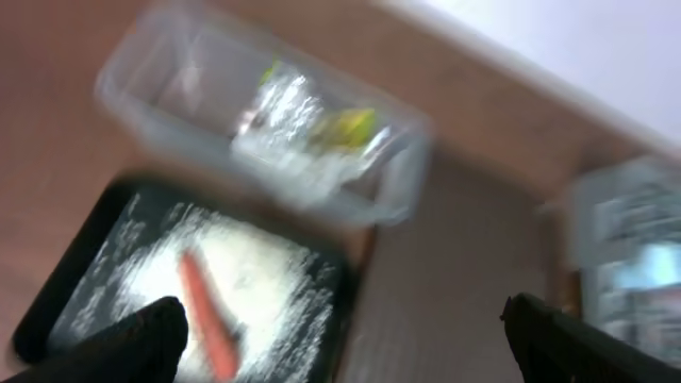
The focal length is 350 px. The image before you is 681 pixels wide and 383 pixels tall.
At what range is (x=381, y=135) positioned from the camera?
1.407 feet

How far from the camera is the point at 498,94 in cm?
58.2

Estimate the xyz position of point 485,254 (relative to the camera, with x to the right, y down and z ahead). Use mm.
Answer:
(201, 88, 484)

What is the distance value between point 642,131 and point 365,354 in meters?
0.702

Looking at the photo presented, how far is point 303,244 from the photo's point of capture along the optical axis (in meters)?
0.408

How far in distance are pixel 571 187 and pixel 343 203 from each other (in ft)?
1.391

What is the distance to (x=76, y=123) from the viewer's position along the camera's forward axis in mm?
372

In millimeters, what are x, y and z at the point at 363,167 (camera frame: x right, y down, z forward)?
(25, -29, 418)

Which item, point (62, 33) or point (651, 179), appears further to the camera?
point (651, 179)

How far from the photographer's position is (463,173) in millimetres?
511

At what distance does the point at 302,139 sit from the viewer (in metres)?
0.392

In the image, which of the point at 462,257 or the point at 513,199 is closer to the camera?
the point at 462,257

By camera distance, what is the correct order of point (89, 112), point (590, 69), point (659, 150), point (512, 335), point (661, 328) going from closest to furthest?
point (512, 335) < point (89, 112) < point (661, 328) < point (590, 69) < point (659, 150)

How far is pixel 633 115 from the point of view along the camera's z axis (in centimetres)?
66.2

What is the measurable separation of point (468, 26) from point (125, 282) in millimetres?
635

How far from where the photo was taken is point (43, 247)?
333mm

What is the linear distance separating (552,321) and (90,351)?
93 millimetres
